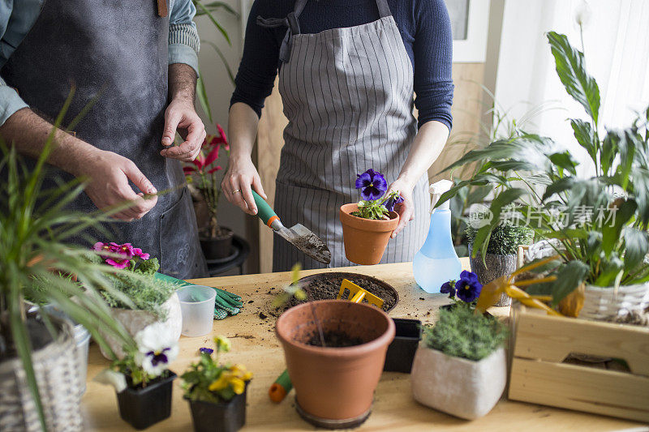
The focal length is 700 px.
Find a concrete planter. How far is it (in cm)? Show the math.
Location: (458, 382)
Opposite edges: (412, 378), (505, 386)
Span in pixels = sqrt((505 - 412)^2 + (386 - 378)^2) = 93 px
Real span ≈ 14.7 cm
Distance = focal length * real span / span in pixels = 700 * 14.7 / 93 = 110.6 cm
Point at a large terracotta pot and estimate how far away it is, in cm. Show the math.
Location: (334, 368)
Opposite edges: (334, 426), (336, 300)
Span in pixels = sqrt((336 - 334)^2 + (426 - 300)^2) = 126 px
Real span ≈ 19.7 cm
Distance = focal length * real span / span in pixels = 700 * 19.7 / 126 = 109.4 cm
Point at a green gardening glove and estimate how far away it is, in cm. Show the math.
Location: (220, 301)
Opposite edges: (156, 273), (240, 310)
Span in pixels = sqrt((240 - 156)^2 + (310 - 273)^2) = 92 px
Real span ≈ 18.4 cm
Distance = focal length * real span / span in pixels = 700 * 18.4 / 92 = 140.0 cm
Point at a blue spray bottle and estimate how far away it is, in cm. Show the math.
Location: (437, 246)
Opposite edges: (433, 292), (444, 180)
Span in pixels = sqrt((444 - 433)^2 + (292 - 180)^2) = 113 px
Real span ≈ 23.8 cm
Distance = focal length * real span / span in pixels = 700 * 23.8 / 113 = 147.4 cm
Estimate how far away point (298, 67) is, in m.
1.760
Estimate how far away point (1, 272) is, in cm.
97.4
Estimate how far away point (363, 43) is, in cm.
173.0
